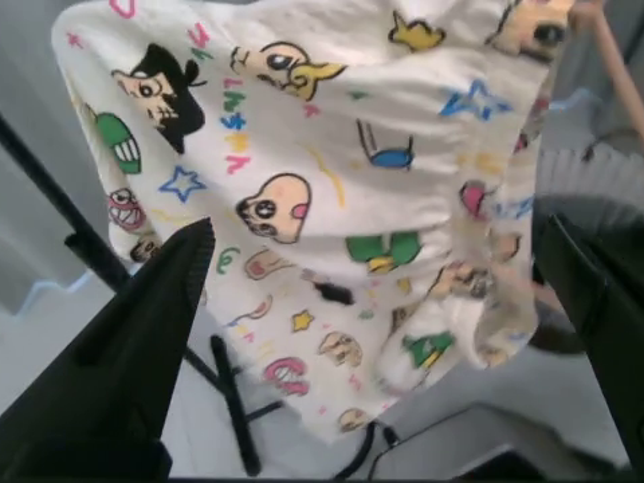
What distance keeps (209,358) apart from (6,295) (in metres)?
0.710

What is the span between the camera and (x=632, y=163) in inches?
36.74

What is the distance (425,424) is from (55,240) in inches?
47.74

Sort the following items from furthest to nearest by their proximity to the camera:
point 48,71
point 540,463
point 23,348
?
point 23,348, point 48,71, point 540,463

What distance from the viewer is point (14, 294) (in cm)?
142.8

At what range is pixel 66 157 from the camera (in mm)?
1182

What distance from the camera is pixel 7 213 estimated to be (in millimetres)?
1237

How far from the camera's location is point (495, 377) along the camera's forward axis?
44.29 inches

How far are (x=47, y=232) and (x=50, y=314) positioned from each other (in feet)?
0.935

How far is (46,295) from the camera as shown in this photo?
4.854 ft

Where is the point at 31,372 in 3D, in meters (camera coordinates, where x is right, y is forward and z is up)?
(-0.859, 1.318, -0.389)

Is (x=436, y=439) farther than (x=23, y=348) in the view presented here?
No

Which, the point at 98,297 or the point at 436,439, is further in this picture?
the point at 98,297

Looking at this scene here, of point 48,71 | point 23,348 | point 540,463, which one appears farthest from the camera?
point 23,348

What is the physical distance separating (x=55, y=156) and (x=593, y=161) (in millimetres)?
1345

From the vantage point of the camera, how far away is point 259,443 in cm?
111.5

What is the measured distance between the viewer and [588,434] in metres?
1.030

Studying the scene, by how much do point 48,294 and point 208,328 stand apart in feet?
1.961

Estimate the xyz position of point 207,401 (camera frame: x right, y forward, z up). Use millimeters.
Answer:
(-311, 1199, -440)

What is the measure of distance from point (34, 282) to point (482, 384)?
144.2 centimetres

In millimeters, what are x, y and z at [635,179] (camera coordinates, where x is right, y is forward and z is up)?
(729, 969, 145)

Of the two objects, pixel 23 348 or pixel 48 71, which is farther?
pixel 23 348

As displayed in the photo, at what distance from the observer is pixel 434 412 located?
1103mm
